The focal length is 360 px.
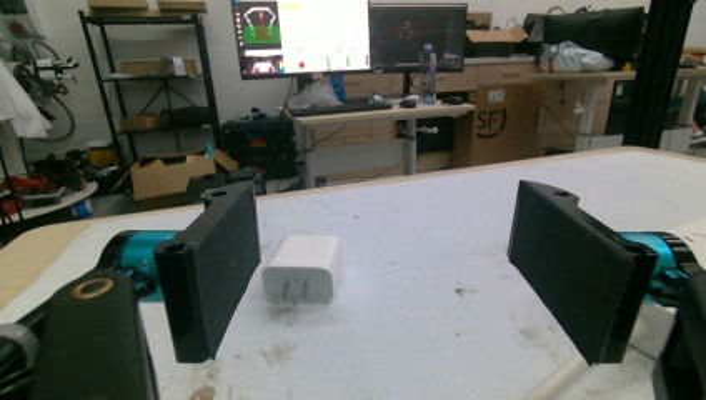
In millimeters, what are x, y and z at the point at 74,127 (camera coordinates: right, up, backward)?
(-2096, 543, -2688)

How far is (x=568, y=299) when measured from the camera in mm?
84

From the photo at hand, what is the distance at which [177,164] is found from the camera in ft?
7.55

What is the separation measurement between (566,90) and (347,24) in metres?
1.77

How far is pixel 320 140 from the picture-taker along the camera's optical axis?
2513mm

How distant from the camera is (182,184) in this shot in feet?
7.27

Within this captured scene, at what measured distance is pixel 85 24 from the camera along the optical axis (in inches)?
93.30

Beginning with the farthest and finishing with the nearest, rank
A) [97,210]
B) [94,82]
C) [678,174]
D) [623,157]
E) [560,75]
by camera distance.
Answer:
[94,82] > [97,210] > [560,75] > [623,157] > [678,174]

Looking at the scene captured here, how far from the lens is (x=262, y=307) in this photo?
241mm

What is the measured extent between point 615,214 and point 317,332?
12.58 inches

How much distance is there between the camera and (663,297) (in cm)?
7.0

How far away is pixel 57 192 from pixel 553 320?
2.77m

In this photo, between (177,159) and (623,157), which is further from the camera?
(177,159)

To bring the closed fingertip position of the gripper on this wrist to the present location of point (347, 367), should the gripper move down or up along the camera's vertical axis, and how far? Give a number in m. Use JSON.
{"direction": "down", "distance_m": 0.081}

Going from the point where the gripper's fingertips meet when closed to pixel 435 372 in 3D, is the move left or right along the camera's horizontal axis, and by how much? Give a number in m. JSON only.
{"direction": "right", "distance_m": 0.032}

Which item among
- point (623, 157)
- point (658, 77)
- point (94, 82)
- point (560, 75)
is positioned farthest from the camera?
point (94, 82)

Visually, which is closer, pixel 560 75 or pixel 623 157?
pixel 623 157

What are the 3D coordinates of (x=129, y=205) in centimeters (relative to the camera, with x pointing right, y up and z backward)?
(-152.3, -4.0, -243.9)

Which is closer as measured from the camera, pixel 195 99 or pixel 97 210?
pixel 97 210

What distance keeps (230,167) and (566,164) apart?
2.30m

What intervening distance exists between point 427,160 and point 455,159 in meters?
0.22

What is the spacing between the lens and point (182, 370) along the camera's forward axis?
0.630 feet

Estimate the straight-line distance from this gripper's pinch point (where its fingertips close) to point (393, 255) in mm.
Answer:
191

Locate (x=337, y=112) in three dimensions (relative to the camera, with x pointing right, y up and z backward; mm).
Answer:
(-69, 370, -1531)

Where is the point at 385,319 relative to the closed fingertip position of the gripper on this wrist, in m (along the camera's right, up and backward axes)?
(0.010, -0.066, -0.110)

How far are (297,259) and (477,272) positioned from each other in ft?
0.44

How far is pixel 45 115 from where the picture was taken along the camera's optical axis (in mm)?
2330
